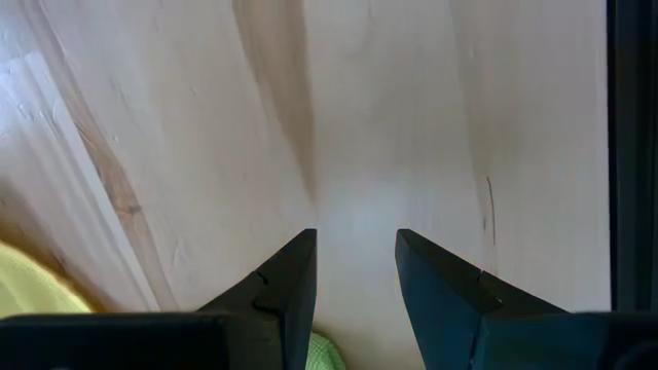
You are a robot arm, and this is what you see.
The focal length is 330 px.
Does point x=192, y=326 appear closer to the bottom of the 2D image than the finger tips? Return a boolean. True
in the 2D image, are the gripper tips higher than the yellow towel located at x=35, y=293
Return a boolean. True
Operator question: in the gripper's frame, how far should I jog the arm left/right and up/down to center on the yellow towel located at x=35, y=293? Left: 17.1 centimeters, down: 5.9 centimeters
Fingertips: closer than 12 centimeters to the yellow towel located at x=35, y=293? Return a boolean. False
